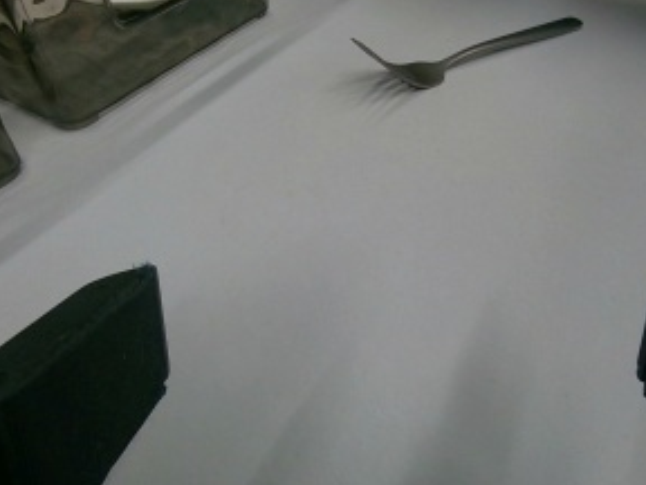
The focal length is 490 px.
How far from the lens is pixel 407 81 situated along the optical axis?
25.4 centimetres

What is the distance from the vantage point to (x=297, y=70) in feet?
0.850

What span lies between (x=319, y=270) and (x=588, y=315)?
0.097 metres

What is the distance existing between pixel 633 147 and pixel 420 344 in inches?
6.57

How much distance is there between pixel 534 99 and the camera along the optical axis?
25.6 cm

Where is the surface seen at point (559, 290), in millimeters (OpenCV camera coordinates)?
(87, 18, 173)

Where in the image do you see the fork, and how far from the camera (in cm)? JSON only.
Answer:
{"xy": [460, 57], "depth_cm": 27.5}

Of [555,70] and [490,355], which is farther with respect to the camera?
[555,70]

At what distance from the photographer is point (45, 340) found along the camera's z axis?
0.066 m

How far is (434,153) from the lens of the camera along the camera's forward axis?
0.723ft

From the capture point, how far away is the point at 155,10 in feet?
0.736

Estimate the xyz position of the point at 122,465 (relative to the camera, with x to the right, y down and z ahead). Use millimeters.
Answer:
(-52, 58, 129)

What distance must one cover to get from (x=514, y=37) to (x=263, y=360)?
0.255 meters

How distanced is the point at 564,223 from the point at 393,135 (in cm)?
8.5

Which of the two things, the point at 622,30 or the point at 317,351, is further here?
the point at 622,30

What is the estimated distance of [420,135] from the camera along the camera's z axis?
0.228 m

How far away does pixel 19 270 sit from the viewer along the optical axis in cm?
16.8

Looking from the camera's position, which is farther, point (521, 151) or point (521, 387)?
point (521, 151)
